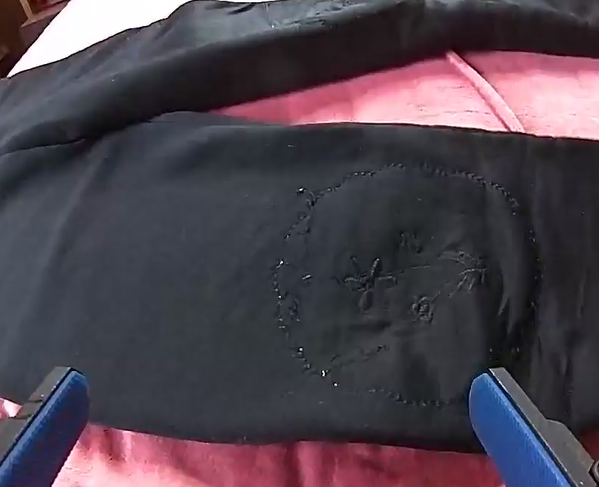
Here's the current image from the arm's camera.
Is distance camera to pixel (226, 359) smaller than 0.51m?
yes
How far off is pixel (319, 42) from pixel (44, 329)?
about 0.281m
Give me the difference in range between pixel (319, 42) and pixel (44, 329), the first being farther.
about 0.089m
